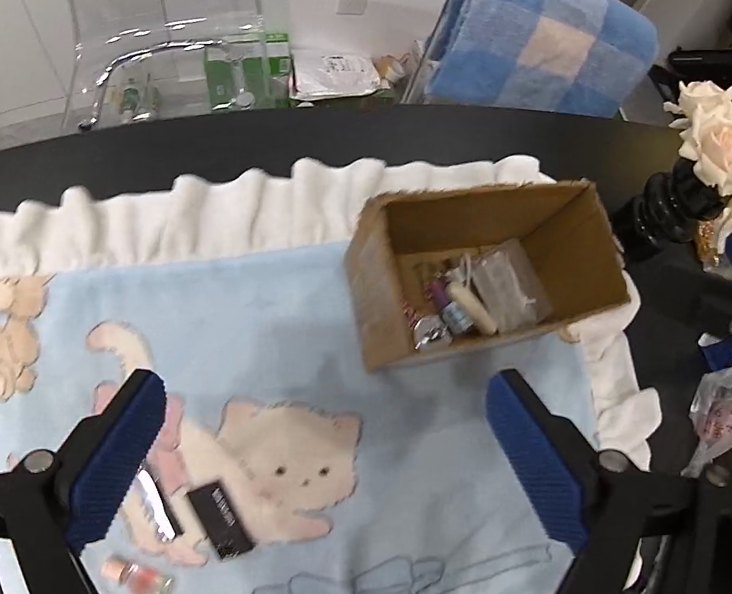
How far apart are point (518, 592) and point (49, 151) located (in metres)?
0.636

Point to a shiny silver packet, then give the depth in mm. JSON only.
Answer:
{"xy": [156, 508], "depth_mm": 269}

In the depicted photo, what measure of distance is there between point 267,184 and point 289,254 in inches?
2.79

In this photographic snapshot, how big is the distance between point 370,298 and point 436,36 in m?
0.478

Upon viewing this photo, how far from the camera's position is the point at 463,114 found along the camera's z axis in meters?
0.443

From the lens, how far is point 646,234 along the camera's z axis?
1.327 feet

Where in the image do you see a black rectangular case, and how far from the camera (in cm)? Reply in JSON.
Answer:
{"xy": [220, 520], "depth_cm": 27.3}

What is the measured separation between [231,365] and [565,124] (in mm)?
492

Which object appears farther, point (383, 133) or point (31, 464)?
point (383, 133)

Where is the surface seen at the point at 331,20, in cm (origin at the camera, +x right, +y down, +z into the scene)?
(-8.3, -77.2, 99.8)

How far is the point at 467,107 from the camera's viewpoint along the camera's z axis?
44.8 cm

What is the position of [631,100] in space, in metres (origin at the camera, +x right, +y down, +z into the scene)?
(1.413, -0.963, 1.697)

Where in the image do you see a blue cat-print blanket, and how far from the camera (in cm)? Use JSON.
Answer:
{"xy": [288, 337], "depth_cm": 32.9}

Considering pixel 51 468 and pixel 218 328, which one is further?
pixel 218 328

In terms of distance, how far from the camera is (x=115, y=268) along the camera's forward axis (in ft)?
1.020

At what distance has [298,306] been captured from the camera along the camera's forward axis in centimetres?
33.7

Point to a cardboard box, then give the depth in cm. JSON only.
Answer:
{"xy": [584, 241], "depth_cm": 29.9}

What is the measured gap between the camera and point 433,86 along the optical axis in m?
0.607

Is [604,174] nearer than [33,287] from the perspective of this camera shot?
No

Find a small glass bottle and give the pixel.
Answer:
(137, 578)

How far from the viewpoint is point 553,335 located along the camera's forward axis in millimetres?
375

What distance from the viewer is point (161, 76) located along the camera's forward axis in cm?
96.0
